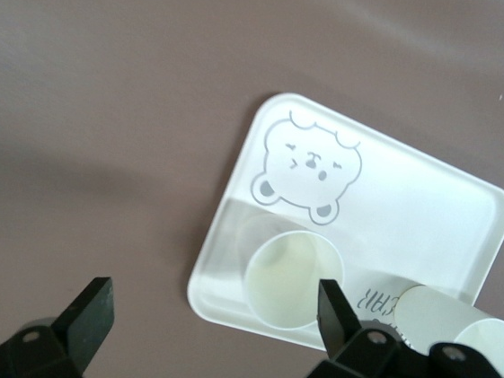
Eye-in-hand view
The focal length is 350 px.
Operator: Is the cream bear tray at 409,220 positioned less than 54 centimeters from the arm's fingertips? Return a boolean.
Robot: True
Operator: The cup at 430,317: still ahead of the fingertips after they advance 30 centimeters in the direction they face? Return a boolean.
Robot: False
Operator: how far is the cup at 430,317 off the gripper centerline, left or right? Give it in centimeters.
Robot: 19.3 centimeters right.
Operator: Which direction, up or down in its own view, must the hand go to point right at the cup at 430,317?
Robot: Down.
